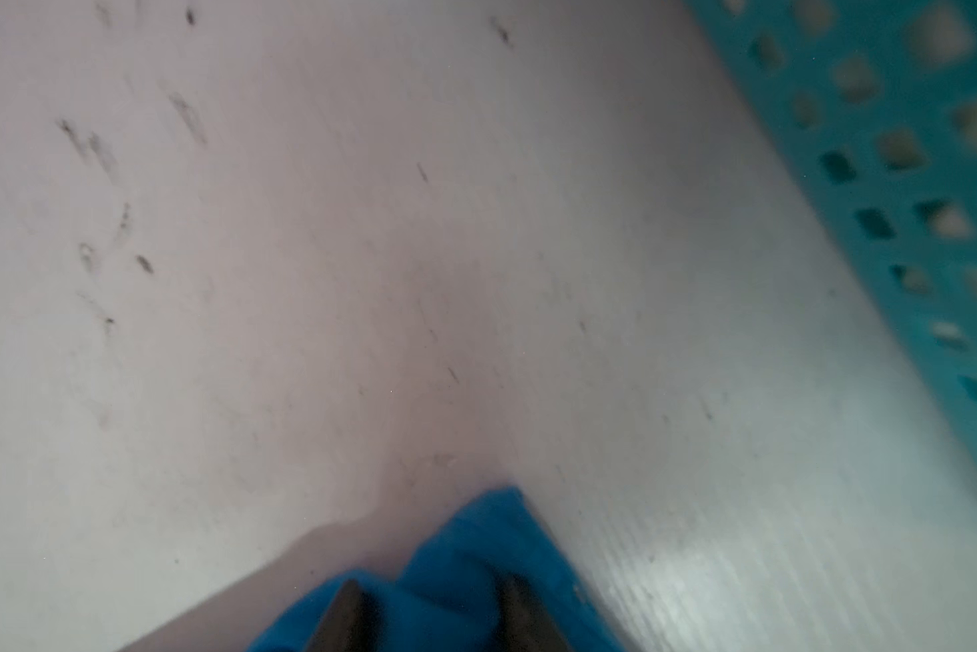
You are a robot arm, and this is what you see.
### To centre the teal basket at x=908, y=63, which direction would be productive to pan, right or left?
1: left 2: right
2

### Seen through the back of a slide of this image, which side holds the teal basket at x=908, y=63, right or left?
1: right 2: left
2

